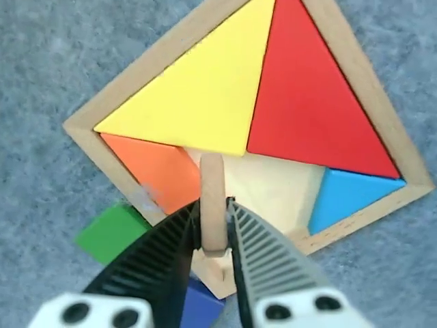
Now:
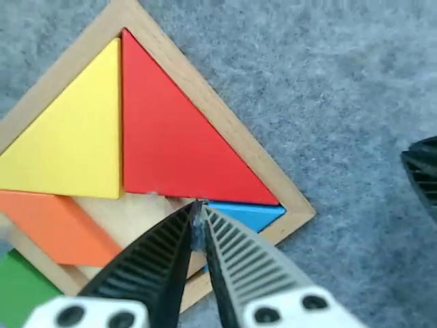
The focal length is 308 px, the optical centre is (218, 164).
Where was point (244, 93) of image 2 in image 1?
[387, 56]
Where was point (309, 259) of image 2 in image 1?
[409, 229]
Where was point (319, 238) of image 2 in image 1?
[422, 211]
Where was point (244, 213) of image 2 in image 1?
[365, 181]
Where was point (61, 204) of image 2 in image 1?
[179, 156]
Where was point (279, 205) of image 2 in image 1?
[400, 178]
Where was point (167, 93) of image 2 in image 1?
[315, 50]
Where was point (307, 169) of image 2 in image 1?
[430, 143]
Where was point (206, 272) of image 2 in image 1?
[313, 233]
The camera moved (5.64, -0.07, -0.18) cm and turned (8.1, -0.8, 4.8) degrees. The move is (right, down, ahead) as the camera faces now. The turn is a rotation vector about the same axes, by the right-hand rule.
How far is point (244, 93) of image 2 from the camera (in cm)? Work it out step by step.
Same point in image 1: (387, 56)
Lens distortion: small
Corrected for the turn = (387, 56) rotated by (-8.1, 0.8, -4.8) degrees = (378, 89)
Shift in x = 378 - 244 = 134 px
Pixels from centre = 378 - 218 = 160 px
Depth = (focal length × move right - pixels from centre × move ahead) / shift = (308 × 5.64 - 160 × (-0.18)) / 134 = (1737.12 - (-28.8)) / 134 = 1765.92 / 134 = 13.2 cm
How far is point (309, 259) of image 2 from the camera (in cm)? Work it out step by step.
Same point in image 1: (409, 229)
Lens distortion: small
Corrected for the turn = (409, 229) rotated by (-8.1, 0.8, -4.8) degrees = (429, 259)
Shift in x = 429 - 309 = 120 px
Pixels from centre = 429 - 218 = 211 px
Depth = (focal length × move right - pixels from centre × move ahead) / shift = (308 × 5.64 - 211 × (-0.18)) / 120 = (1737.12 - (-37.98)) / 120 = 1775.1 / 120 = 14.8 cm
